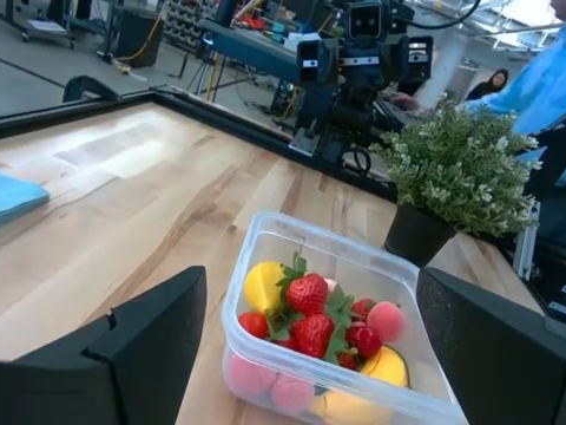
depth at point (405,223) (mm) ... 535
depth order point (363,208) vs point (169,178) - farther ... point (363,208)
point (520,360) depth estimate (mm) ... 68
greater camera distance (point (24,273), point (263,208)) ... point (263,208)
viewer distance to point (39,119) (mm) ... 498
